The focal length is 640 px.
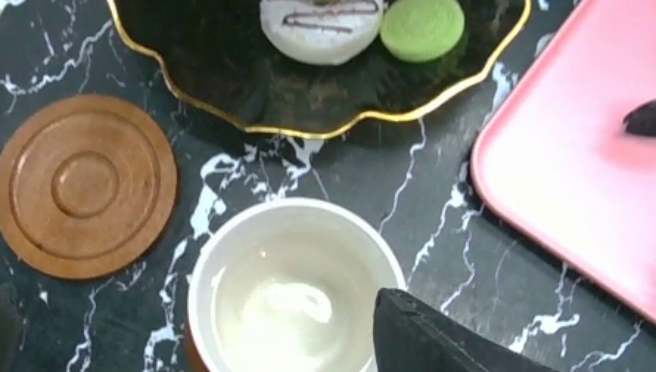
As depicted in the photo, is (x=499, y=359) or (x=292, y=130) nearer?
(x=499, y=359)

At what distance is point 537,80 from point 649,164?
74 mm

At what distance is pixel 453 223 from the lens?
1.200 ft

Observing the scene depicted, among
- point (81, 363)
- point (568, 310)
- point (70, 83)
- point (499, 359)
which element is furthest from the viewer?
point (70, 83)

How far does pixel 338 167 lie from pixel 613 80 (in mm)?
161

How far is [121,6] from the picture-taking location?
35.5 cm

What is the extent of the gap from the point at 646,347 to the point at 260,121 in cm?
23.1

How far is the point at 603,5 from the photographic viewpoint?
404 millimetres

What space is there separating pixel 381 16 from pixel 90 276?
216 millimetres

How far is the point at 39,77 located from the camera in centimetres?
37.9

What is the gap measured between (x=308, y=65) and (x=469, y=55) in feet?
0.294

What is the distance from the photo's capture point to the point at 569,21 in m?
0.392

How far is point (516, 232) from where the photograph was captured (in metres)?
0.366

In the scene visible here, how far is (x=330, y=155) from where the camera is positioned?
0.374 metres

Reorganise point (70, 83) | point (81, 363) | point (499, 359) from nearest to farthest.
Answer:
point (499, 359)
point (81, 363)
point (70, 83)

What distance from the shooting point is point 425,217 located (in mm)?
366

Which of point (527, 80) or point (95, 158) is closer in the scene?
point (95, 158)

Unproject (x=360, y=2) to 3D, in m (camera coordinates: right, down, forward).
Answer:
(0.016, -0.099, 0.358)

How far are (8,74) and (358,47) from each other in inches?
8.51

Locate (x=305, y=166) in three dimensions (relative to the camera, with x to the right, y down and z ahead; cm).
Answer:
(-1.4, -1.1, 37.1)

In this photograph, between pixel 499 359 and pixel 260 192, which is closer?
pixel 499 359

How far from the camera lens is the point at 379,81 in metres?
0.382

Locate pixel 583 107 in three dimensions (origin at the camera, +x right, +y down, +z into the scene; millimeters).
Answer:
(139, -43, 385)
